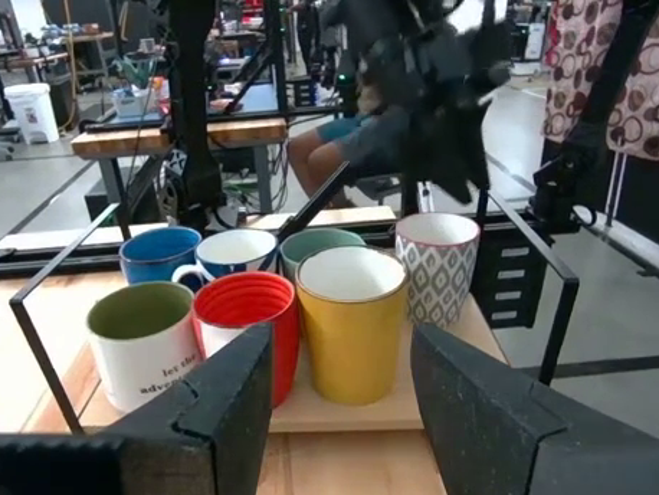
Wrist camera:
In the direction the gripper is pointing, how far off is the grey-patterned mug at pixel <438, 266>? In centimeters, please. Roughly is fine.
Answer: The gripper's remaining advance to be level with the grey-patterned mug at pixel <438, 266> is 34 cm.
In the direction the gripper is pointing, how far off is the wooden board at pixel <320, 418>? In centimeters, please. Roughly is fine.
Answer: The gripper's remaining advance to be level with the wooden board at pixel <320, 418> is 24 cm.
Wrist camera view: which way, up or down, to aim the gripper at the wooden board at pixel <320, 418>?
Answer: In the wrist camera image, pointing straight at the wooden board at pixel <320, 418> requires the gripper to move down.
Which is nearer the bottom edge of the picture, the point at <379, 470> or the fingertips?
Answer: The point at <379, 470> is nearer the bottom of the picture than the fingertips.
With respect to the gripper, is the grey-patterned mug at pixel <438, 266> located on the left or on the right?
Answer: Relative to the gripper, the grey-patterned mug at pixel <438, 266> is on the right.
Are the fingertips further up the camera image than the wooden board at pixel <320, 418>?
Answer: Yes.
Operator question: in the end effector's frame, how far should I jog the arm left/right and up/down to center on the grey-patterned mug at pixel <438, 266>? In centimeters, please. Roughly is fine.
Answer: The in-plane displacement from the gripper axis to the grey-patterned mug at pixel <438, 266> amounts to 12 cm right and 11 cm down.
